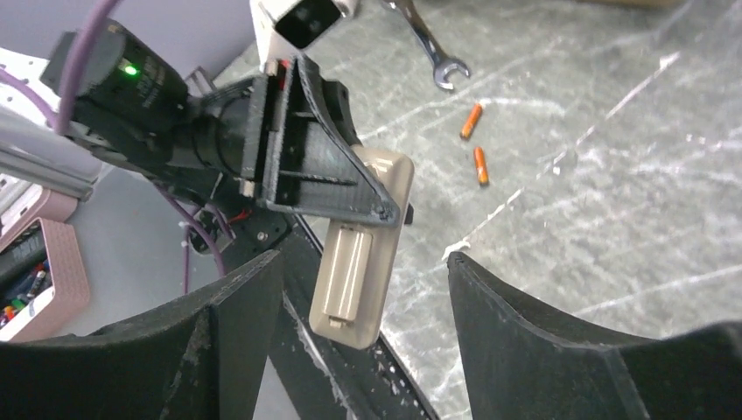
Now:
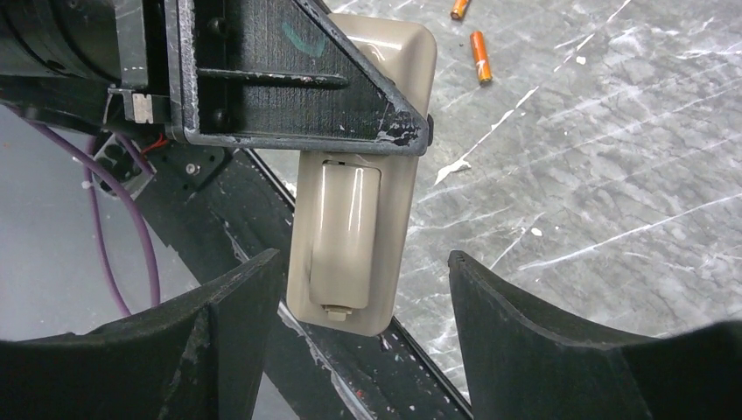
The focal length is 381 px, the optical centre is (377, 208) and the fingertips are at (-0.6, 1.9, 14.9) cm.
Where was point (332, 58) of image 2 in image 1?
[350, 169]
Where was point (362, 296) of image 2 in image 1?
[353, 311]
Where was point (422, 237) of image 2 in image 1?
[429, 300]
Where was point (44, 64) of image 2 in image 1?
[202, 162]
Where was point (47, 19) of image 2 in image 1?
[211, 142]
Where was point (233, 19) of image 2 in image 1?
[300, 147]
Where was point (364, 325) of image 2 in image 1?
[355, 339]
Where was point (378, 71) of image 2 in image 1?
[374, 178]
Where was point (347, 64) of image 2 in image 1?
[357, 173]
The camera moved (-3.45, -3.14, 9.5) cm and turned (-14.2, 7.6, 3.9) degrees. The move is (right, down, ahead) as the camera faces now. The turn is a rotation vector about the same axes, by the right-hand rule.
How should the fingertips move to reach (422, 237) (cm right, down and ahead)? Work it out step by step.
In image 1: (429, 300)
Lens distortion: small
With the camera's turn undone = (429, 300) rotated by (14.2, -7.6, -3.9) degrees = (380, 201)
Parallax in x = 380 - 422 = -42 px
Pixels from centre = 380 - 377 = 3 px
Depth = (focal length * move right - pixels from centre * move ahead) / parallax = (381 * (-3.45) - 3 * 9.5) / (-42) = (-1314.45 - 28.5) / (-42) = -1342.95 / (-42) = 32.0 cm
Right of the camera = (x - centre x) * depth / focal length = (422 - 377) * 32.0 / 381 = 3.8 cm
Down from the camera = (y - centre y) * depth / focal length = (237 - 208) * 32.0 / 381 = 2.4 cm
From the fingertips = (right, down, depth) - fingertips = (3.8, 2.4, 32.0) - (-0.6, 1.9, 14.9) = (4.4, 0.5, 17.1) cm
Between the fingers? no
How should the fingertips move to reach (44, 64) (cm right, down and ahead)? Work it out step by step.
In image 1: (202, 162)
Lens distortion: small
With the camera's turn undone = (202, 162) rotated by (14.2, -7.6, -3.9) degrees = (116, 69)
Parallax in x = 116 - 44 = 72 px
Pixels from centre = 116 - 377 = -261 px
Depth = (focal length * move right - pixels from centre * move ahead) / parallax = (381 * (-3.45) - (-261) * 9.5) / 72 = (-1314.45 - (-2479.5)) / 72 = 1165.05 / 72 = 16.2 cm
Right of the camera ≈ -14.4 cm
Down from the camera ≈ -6.2 cm
From the fingertips = (right, down, depth) - fingertips = (-14.4, -6.2, 16.2) - (-0.6, 1.9, 14.9) = (-13.8, -8.1, 1.3) cm
Between the fingers? no
